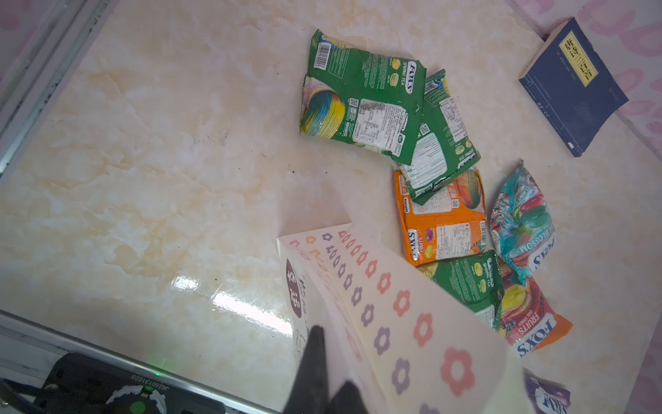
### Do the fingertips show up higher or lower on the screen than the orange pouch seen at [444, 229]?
Lower

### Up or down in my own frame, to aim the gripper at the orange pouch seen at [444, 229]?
Down

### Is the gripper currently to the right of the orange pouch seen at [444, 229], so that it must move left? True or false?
False

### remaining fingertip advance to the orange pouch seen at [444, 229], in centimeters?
23 centimeters

